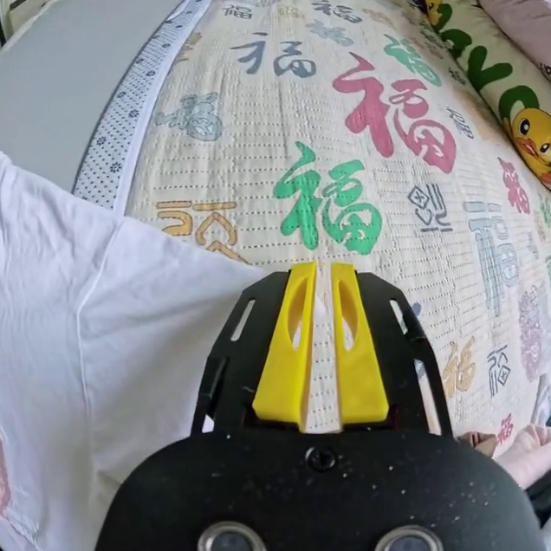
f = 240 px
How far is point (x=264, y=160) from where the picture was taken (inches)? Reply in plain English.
In camera coordinates, point (x=264, y=160) has a depth of 11.3 inches.
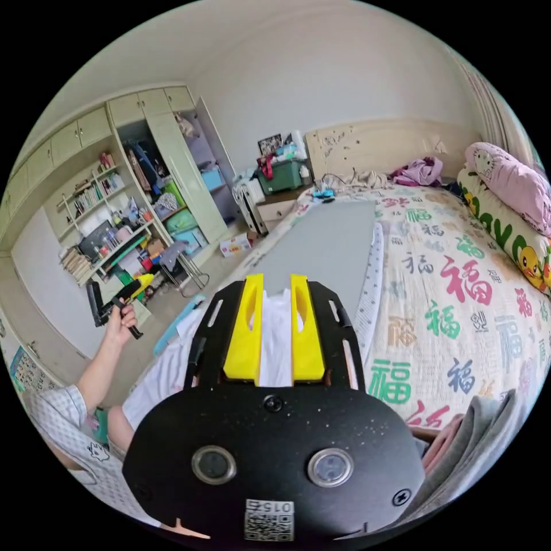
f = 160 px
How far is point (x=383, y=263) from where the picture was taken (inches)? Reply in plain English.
In camera coordinates, point (x=383, y=263) has a depth of 24.4 inches.
